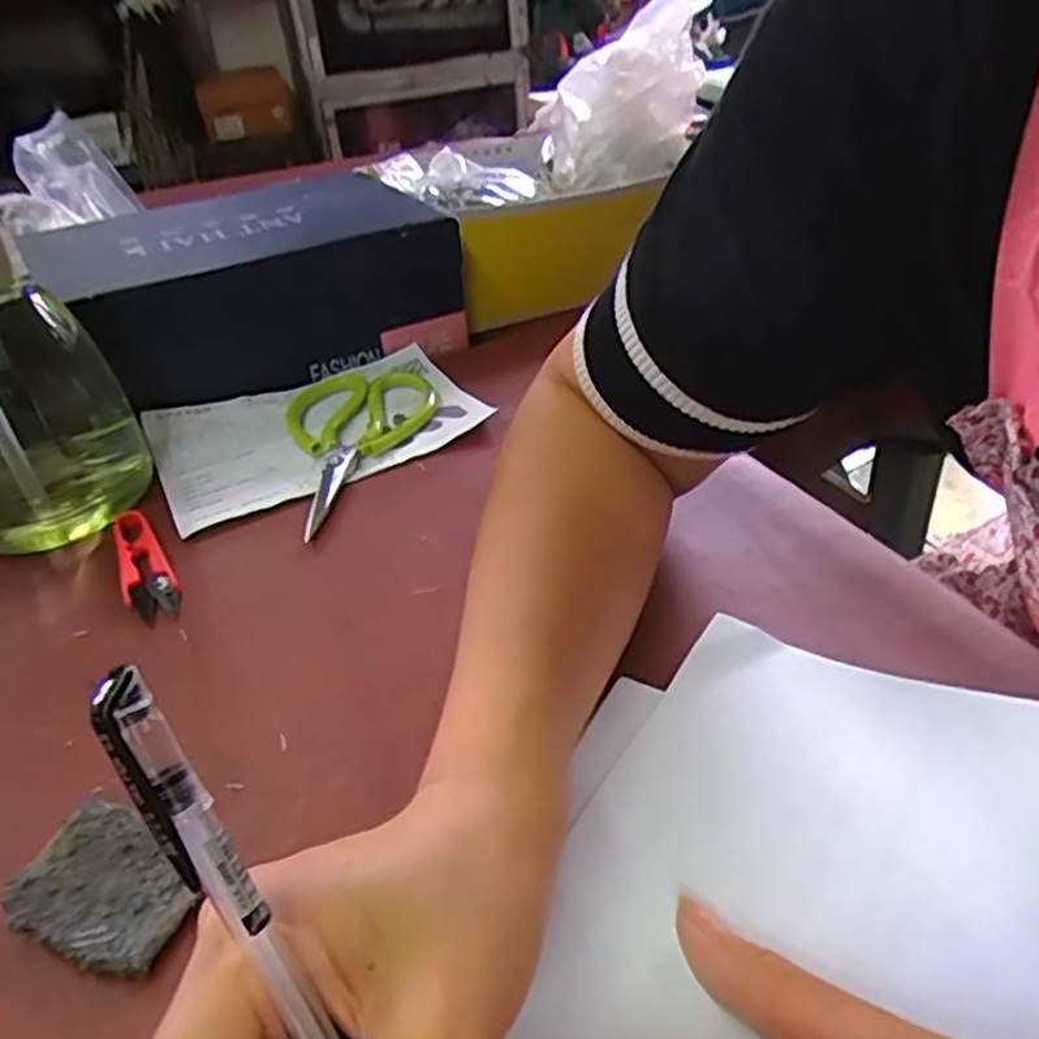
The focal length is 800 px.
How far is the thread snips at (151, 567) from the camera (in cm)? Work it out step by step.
Edges: (126, 511), (173, 618)
Physical size ≈ 6.4 cm
Apparent size = √((173 − 126)² + (618 − 511)²) = 117 px
Depth = focal length × physical size ÷ apparent size = 800 × 6.4 ÷ 117 = 43.8 cm
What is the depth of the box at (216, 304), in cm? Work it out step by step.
Edges: (65, 305), (458, 225)
Physical size ≈ 32.8 cm
Apparent size = √((458 − 65)² + (305 − 225)²) = 401 px
Depth = focal length × physical size ÷ apparent size = 800 × 32.8 ÷ 401 = 65.4 cm
